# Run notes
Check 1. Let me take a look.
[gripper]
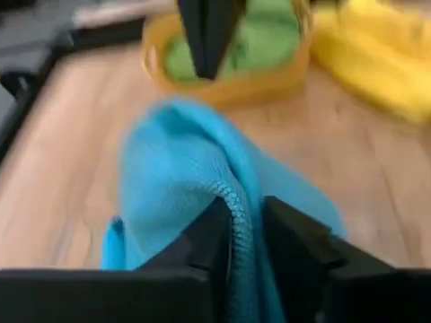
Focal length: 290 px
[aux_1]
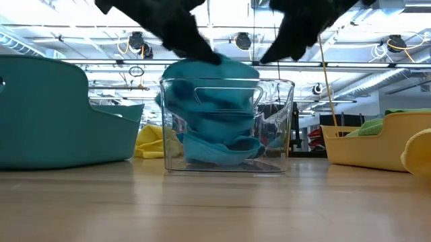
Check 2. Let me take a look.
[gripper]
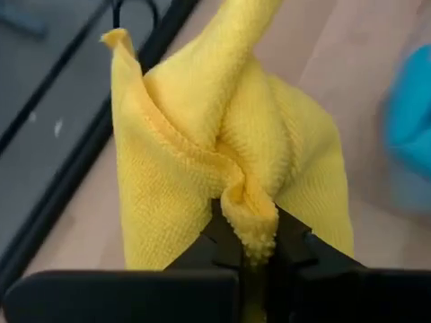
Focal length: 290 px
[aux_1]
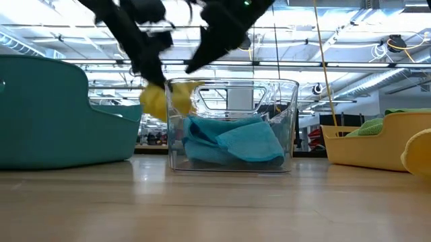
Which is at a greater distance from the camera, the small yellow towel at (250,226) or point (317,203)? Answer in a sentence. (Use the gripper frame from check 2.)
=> My answer is point (317,203).
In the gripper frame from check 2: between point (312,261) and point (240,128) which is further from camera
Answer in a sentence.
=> I think point (240,128).
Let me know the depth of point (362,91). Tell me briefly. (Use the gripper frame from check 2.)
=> Close to 291 mm.
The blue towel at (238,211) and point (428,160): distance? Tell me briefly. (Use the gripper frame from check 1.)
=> Just about 270 mm.
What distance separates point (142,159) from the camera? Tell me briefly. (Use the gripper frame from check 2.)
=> Somewhere near 105 mm.
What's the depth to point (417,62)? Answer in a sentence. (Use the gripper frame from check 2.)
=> Its depth is about 217 mm.
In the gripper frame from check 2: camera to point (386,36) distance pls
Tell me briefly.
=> Depth: 305 mm.
